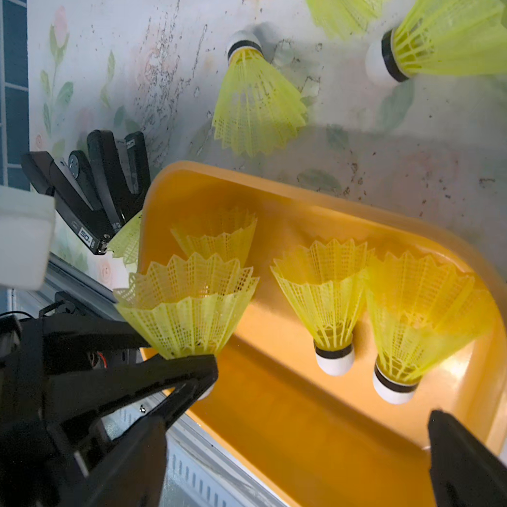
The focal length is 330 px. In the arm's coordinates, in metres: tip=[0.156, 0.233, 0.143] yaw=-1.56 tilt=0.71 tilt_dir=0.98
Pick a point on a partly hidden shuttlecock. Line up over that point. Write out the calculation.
Partly hidden shuttlecock: at (317, 279)
Where the gripper would land: (391, 331)
Gap right in the image ≈ -0.047 m
Gap up in the image ≈ 0.020 m
Image right, in the arm's axes = (cos(yaw), sin(yaw)) = (cos(-1.56), sin(-1.56)) = (0.011, -1.000)
Image up, in the arm's axes = (-sin(yaw), cos(yaw)) = (1.000, 0.011)
Move = gap right × image right + gap up × image up = -0.047 × (0.011, -1.000) + 0.020 × (1.000, 0.011) = (0.019, 0.047) m
Goal = tip + move = (0.156, 0.233) + (0.019, 0.047) = (0.175, 0.280) m
Distance to move = √(0.019² + 0.047²) = 0.051 m
Lined up to begin with (within 0.02 m)? 0.051 ≥ 0.02, so no
